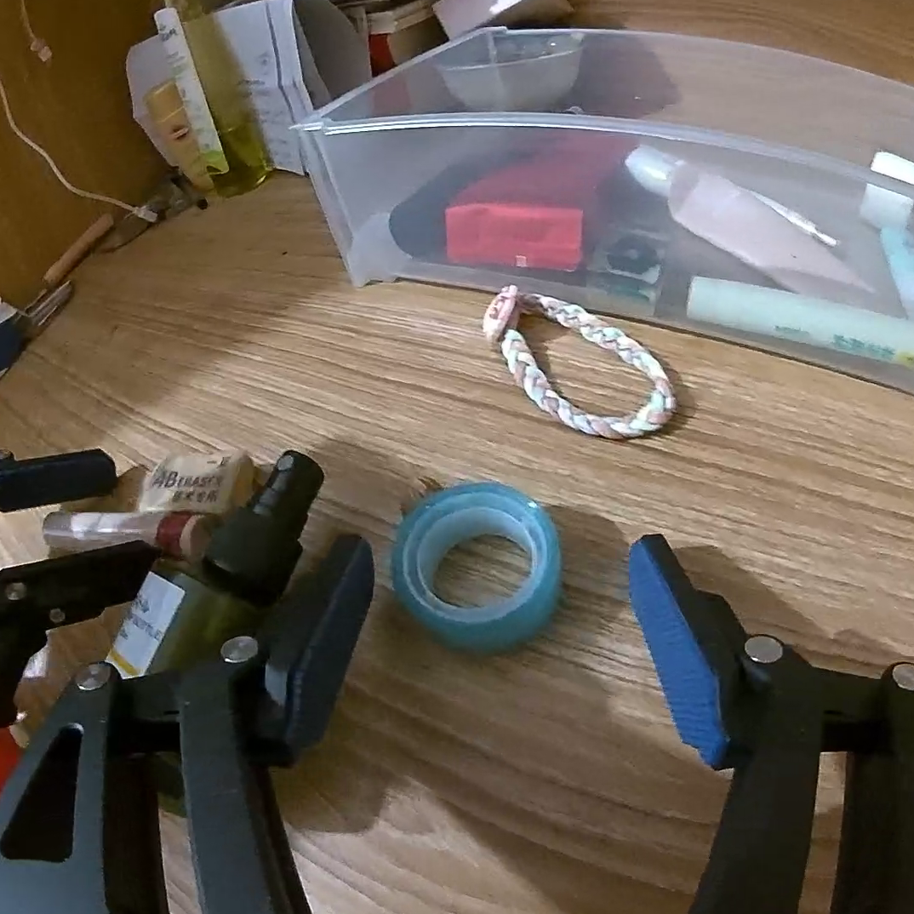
To fit around the tape roll at column 461, row 513, the fingers should spread 3.8 cm.
From the lens, the tape roll at column 461, row 513 is about 12.6 cm away.
The image puts the storage box at column 783, row 202 at a depth of 11.9 cm.
